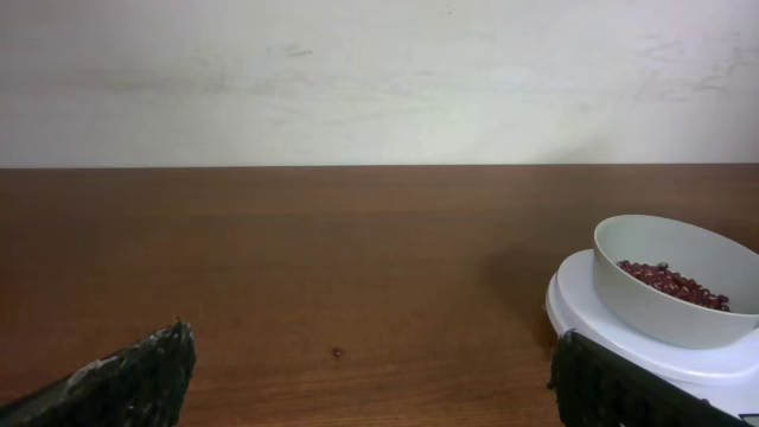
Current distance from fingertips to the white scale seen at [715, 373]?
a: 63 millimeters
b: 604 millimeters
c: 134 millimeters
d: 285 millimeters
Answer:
d
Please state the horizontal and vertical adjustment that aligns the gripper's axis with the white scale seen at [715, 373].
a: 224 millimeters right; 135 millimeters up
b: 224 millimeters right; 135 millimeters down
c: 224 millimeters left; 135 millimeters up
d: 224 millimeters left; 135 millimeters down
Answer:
b
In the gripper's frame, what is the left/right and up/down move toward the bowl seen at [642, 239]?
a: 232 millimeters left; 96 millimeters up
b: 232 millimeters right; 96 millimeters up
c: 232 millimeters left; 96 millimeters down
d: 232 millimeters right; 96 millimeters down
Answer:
d
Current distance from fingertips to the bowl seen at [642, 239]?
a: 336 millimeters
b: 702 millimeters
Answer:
a
